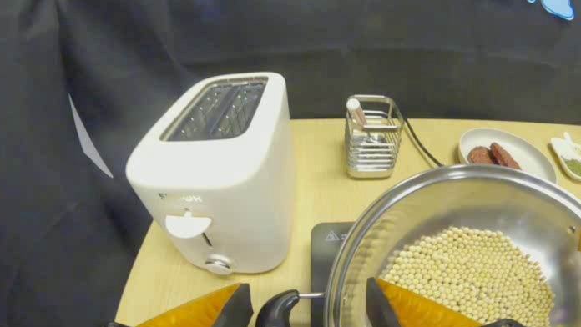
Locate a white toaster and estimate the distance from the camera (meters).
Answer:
(218, 173), 0.184 meters

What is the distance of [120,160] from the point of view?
67.8 centimetres

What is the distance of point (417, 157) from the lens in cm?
44.5

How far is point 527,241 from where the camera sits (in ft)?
0.639

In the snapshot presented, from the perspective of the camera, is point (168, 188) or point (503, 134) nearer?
point (168, 188)

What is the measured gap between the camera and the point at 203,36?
47.6cm

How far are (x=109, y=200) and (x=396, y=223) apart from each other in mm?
726

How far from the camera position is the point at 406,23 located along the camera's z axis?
0.443 meters

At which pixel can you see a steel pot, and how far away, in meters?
[489,202], 0.219 meters

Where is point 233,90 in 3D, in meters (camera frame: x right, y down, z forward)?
(-0.071, -0.101, 0.311)

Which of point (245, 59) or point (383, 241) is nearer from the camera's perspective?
point (383, 241)

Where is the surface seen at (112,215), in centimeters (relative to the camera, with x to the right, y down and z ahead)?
(-50.1, 16.6, 61.2)

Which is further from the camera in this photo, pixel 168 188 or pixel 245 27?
pixel 245 27

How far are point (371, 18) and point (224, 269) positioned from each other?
0.543m

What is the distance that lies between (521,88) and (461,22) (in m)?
0.294

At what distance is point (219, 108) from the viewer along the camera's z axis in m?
0.271

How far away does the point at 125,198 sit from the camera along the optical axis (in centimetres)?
68.0

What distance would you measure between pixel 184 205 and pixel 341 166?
0.971 feet

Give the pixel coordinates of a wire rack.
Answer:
(372,135)

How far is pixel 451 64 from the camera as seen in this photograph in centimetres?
49.3

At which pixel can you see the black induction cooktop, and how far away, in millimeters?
(326, 239), 260 millimeters
